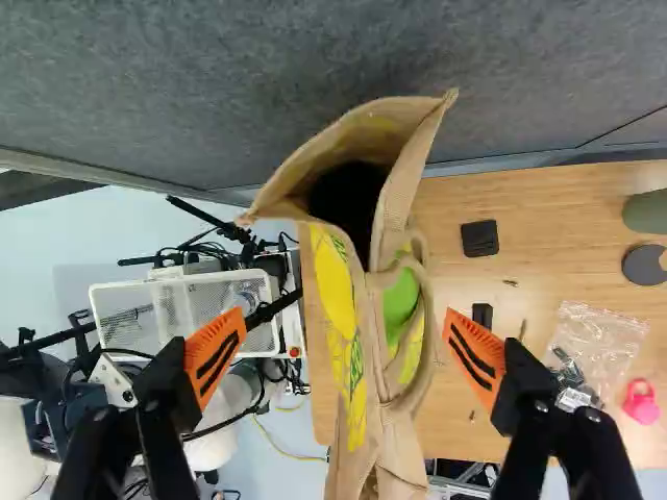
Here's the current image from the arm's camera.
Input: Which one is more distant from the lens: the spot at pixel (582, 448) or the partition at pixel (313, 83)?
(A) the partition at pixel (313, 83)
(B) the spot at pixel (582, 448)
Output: (A)
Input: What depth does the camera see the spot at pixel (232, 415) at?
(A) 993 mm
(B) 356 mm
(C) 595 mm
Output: (C)
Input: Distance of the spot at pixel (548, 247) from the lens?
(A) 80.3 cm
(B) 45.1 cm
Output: (B)
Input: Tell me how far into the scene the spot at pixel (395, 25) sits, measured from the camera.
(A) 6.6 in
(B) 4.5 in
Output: (A)
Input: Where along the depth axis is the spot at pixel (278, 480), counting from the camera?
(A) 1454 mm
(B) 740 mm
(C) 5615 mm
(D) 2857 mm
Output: (A)
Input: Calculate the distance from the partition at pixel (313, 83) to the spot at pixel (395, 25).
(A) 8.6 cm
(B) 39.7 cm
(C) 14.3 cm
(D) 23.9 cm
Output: (A)
